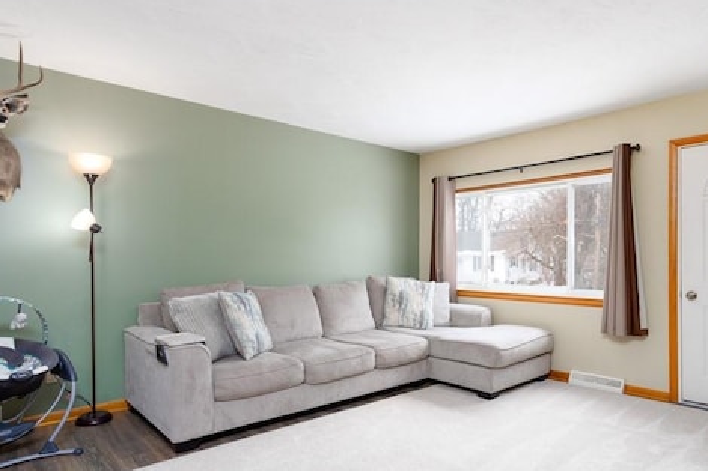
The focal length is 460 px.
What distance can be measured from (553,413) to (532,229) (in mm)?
2058

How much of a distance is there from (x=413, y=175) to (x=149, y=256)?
130 inches

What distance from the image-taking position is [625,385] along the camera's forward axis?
3795mm

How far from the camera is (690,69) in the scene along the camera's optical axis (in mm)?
3125

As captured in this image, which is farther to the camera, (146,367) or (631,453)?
(146,367)

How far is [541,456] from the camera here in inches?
101

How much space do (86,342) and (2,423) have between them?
2.58 feet

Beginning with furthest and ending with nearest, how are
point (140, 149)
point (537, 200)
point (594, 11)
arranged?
point (537, 200)
point (140, 149)
point (594, 11)

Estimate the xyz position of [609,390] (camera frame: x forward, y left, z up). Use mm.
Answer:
(3847, -2278, -1382)

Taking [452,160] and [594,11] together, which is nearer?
[594,11]

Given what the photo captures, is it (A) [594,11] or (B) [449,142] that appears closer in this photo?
(A) [594,11]

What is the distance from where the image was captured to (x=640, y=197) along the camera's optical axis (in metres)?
3.85

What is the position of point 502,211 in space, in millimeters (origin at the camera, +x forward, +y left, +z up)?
(5101, -1689, 266)

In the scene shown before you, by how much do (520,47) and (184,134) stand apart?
2765mm

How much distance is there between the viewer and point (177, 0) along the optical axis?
2506 millimetres

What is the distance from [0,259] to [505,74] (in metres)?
3.70

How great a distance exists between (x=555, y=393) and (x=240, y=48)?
3.65 meters

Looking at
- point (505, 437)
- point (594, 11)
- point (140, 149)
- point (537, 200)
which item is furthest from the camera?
point (537, 200)

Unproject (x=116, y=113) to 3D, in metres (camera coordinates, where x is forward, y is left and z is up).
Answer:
(3.75, 1.82, 0.93)

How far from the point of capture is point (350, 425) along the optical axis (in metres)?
3.19

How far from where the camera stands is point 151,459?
271cm

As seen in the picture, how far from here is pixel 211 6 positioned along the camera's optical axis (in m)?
2.55

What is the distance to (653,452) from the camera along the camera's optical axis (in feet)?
8.47
